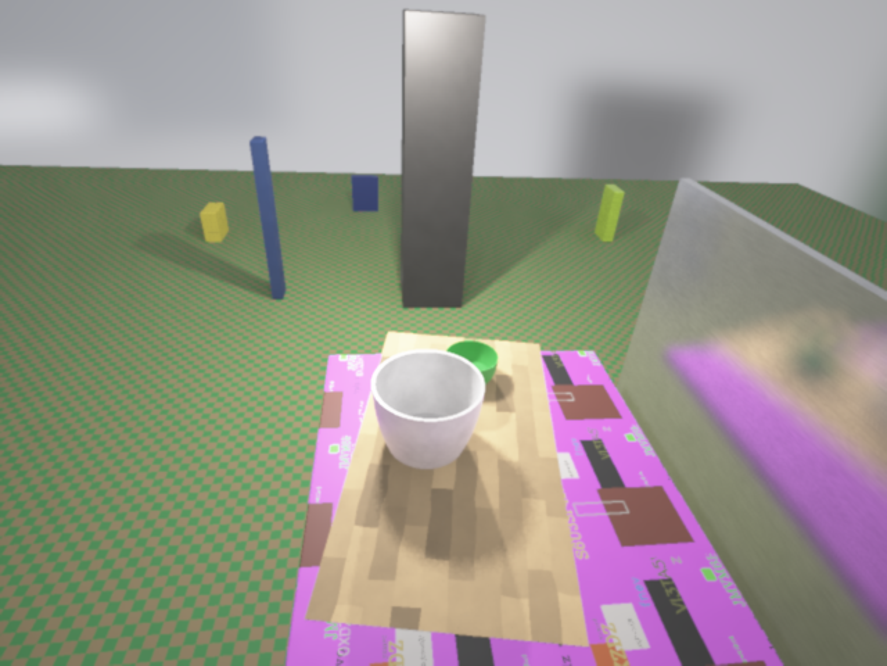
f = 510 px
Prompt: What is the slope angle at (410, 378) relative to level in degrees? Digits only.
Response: 82

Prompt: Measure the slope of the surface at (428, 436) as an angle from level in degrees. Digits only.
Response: 85

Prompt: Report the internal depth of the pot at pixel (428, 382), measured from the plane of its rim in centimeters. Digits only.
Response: 12.9

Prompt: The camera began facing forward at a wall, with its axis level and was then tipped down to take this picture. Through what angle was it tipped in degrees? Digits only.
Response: 33

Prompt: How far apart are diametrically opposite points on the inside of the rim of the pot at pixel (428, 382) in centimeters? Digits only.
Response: 18.1

